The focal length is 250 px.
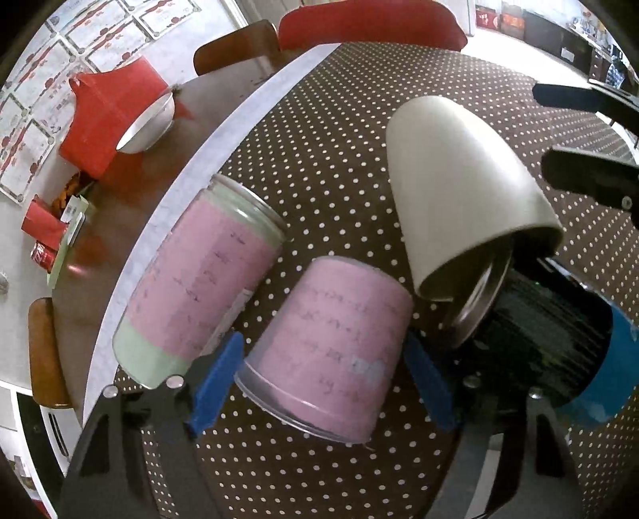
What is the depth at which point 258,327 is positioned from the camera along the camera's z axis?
0.514 feet

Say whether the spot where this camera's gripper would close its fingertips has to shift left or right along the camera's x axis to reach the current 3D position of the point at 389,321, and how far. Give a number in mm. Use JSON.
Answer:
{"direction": "right", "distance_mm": 28}

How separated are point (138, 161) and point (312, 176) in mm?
447

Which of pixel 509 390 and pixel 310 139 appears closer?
pixel 509 390

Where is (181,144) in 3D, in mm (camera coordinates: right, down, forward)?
(-227, -198, 315)

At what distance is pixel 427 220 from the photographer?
8.4cm

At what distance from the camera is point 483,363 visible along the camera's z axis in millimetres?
74

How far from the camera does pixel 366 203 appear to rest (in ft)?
0.56

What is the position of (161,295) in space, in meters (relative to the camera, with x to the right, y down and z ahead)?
(-0.086, 0.015, 0.112)

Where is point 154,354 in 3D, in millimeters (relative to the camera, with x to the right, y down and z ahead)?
(-93, 49, 108)

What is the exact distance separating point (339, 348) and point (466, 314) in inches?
1.96

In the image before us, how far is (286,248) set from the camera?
17.3 centimetres

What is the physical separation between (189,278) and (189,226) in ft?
0.09

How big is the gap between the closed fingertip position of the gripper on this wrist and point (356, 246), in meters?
0.06

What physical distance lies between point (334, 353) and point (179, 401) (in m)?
0.06

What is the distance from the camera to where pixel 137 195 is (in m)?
0.30

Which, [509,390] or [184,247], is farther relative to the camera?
[184,247]

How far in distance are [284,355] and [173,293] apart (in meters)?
0.07

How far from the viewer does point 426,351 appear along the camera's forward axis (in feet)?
0.29

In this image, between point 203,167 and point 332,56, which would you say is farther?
point 332,56

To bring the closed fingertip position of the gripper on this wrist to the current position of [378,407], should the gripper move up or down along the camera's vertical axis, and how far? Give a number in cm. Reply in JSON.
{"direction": "down", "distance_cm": 2.3}

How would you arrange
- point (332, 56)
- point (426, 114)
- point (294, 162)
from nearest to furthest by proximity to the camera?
1. point (426, 114)
2. point (294, 162)
3. point (332, 56)

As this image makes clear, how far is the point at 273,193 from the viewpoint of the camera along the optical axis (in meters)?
0.20

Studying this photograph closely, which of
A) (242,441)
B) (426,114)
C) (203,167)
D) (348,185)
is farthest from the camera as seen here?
(203,167)

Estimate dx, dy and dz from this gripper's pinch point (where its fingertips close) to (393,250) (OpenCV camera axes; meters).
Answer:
(0.046, -0.045, 0.020)

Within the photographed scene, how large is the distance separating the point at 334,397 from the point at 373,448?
0.227 ft

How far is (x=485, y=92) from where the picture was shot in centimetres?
18.0
